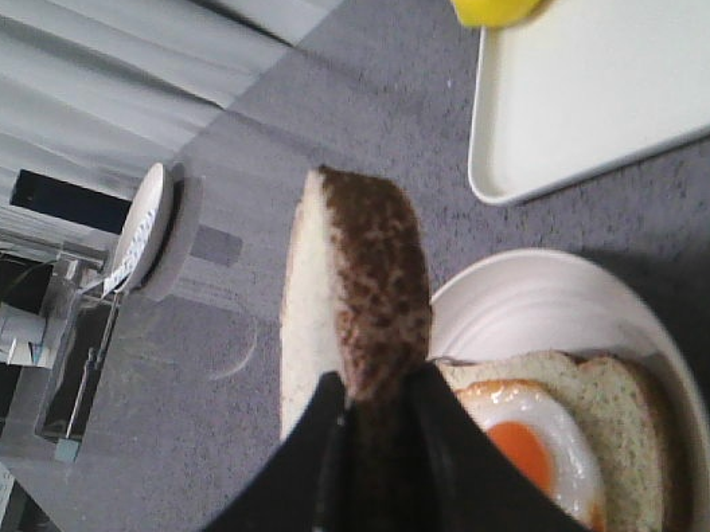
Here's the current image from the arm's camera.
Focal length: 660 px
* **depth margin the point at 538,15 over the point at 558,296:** 9.7 cm.
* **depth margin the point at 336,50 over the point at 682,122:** 35.9 cm.
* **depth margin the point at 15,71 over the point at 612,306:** 68.8 cm.
